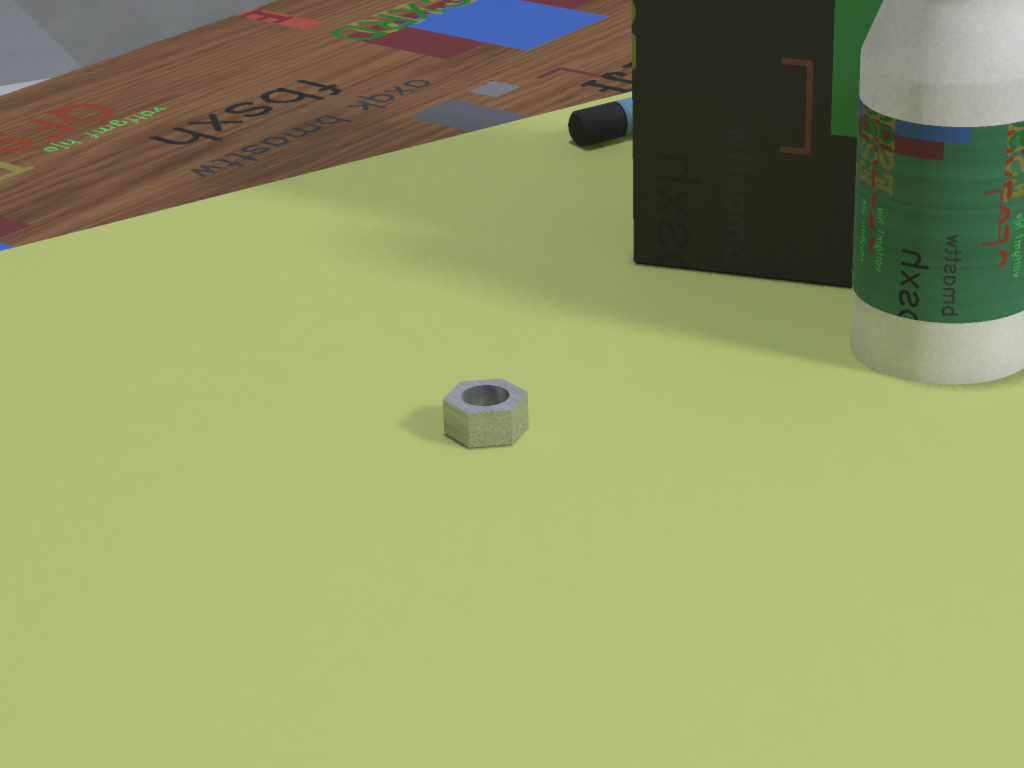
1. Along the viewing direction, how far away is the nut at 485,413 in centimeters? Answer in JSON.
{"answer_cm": 47.6}
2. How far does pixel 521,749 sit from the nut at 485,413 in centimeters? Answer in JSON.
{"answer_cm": 11.3}
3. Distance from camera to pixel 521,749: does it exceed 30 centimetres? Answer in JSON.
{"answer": true}
